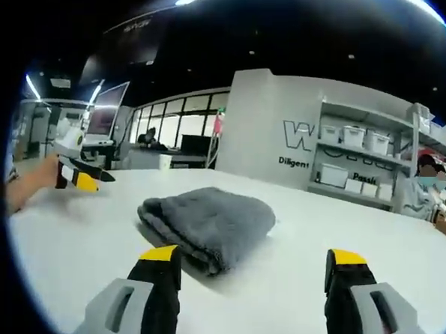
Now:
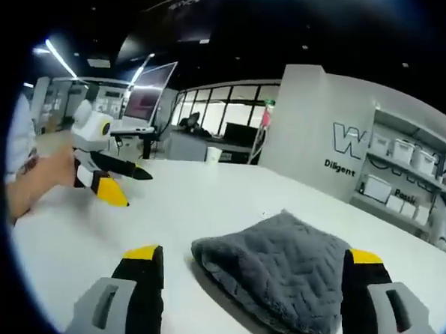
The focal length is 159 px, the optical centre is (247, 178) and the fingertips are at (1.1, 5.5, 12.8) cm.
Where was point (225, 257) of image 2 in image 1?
[154, 206]
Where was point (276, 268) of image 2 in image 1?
[192, 214]
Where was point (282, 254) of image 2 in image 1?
[198, 206]
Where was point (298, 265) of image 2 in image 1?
[209, 212]
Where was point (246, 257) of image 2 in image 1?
[166, 203]
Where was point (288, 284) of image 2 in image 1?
[198, 222]
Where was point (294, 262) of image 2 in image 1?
[206, 210]
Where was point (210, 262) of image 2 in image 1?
[146, 212]
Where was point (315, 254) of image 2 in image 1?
[224, 206]
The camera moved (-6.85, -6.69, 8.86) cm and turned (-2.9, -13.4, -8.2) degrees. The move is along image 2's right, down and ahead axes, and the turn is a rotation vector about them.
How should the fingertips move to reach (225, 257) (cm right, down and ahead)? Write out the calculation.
In image 1: (154, 206)
Lens distortion: too large to triangulate
Estimated depth ≈ 14.8 cm
Right of the camera ≈ -2.3 cm
Down from the camera ≈ 8.2 cm
From the fingertips = (right, down, depth) - fingertips = (-2.3, 8.2, 14.8) - (1.1, 5.5, 12.8) = (-3.4, 2.7, 2.0) cm
If I closed now, would that point be between the fingertips? no
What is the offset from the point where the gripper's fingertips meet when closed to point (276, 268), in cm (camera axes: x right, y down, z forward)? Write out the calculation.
In image 1: (192, 214)
Lens distortion: too large to triangulate
Estimated depth ≈ 15.5 cm
Right of the camera ≈ 3.2 cm
Down from the camera ≈ 10.1 cm
From the fingertips = (right, down, depth) - fingertips = (3.2, 10.1, 15.5) - (1.1, 5.5, 12.8) = (2.1, 4.6, 2.7) cm
If I closed now, would that point be between the fingertips? no
